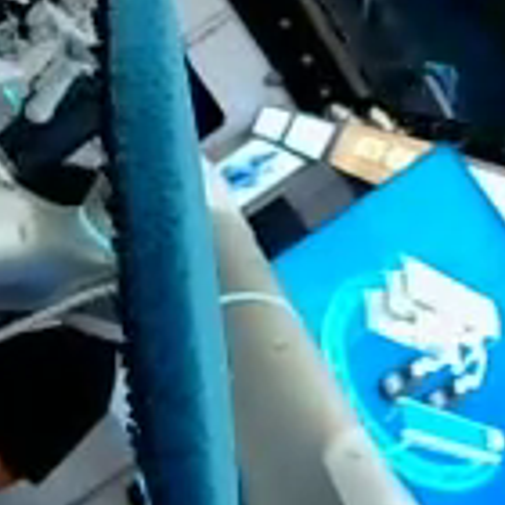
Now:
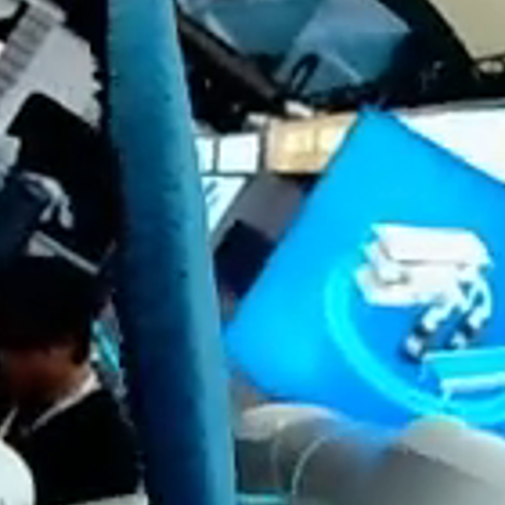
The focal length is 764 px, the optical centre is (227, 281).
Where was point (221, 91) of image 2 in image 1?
[318, 72]
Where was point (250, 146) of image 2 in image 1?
[323, 133]
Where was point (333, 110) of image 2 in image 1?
[413, 132]
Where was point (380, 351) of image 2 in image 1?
[360, 376]
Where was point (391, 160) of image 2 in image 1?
[447, 202]
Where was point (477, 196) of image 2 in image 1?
out of view
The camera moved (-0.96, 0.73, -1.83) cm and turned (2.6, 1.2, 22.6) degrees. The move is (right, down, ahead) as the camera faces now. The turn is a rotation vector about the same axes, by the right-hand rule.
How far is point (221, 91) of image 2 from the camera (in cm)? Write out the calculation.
In image 1: (318, 72)
Lens distortion: too large to triangulate
Estimated depth ≈ 668.6 cm
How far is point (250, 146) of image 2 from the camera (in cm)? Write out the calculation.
In image 1: (323, 133)
Lens distortion: small
Without the rotation = (323, 133) rotated by (-2.6, -1.2, -22.6) degrees = (250, 146)
Parallax in x = 250 − 250 = 0 px, too small to triangulate
Estimated depth ≈ 664.9 cm
